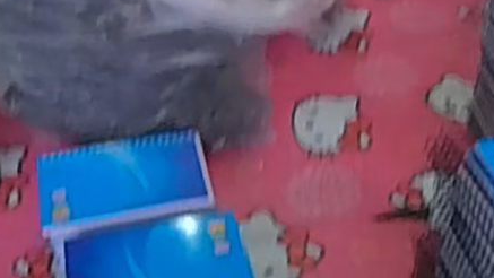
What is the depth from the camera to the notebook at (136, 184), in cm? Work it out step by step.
Opposite edges: (38, 200), (206, 164)
Actual size across the line of sight ≈ 13.9 cm
Size in pixels = √((206 − 38)² + (200 − 164)²) = 172 px
Focal length ≈ 760 px
Distance from the camera = focal length × actual size / size in pixels = 760 × 13.9 / 172 = 61.4 cm
